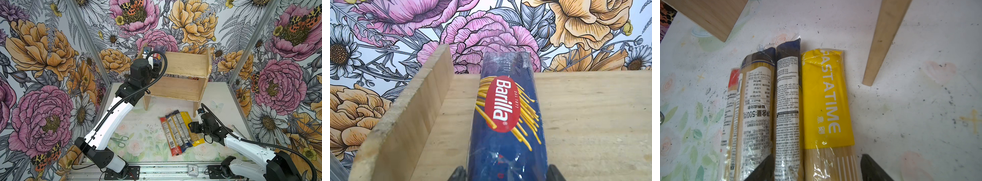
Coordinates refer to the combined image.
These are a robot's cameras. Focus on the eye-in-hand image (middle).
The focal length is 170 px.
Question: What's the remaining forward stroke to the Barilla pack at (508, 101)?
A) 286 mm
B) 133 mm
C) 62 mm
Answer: C

